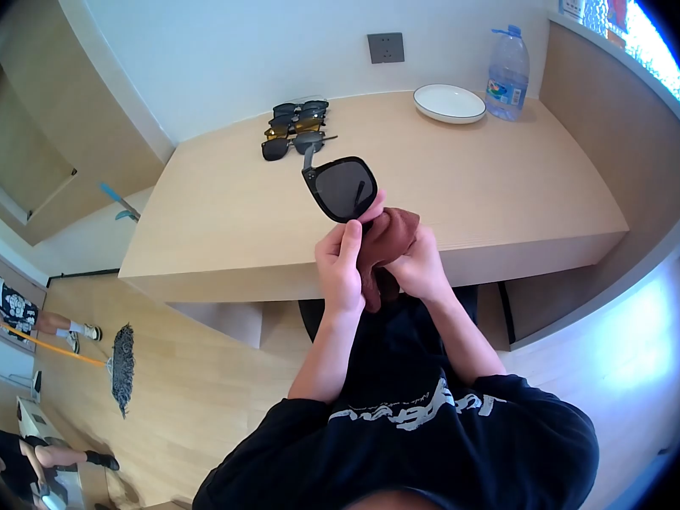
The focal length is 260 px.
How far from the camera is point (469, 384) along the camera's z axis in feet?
1.019

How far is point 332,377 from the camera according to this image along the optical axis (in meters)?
0.338

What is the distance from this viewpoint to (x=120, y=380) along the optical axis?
99.2 centimetres

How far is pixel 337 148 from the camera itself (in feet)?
1.642

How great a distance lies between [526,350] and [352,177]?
3.390 feet

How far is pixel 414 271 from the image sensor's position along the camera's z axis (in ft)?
0.907

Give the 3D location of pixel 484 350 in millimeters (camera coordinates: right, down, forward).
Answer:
(208, 135, 315)

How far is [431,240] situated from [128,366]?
170.5 cm

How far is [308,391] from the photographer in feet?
1.124

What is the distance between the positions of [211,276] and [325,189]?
134.8 cm

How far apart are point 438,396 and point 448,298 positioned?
0.392 feet

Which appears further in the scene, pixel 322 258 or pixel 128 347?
pixel 128 347

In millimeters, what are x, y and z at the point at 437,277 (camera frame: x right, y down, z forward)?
(111, 25, 283)

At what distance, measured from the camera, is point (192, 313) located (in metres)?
0.781

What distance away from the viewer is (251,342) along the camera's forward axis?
3.445ft

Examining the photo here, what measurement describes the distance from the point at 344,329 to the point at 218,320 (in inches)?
27.72

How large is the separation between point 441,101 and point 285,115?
0.371 meters

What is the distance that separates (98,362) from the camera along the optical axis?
1.017 metres

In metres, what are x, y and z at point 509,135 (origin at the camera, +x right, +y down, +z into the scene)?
(0.404, -0.277, 0.471)
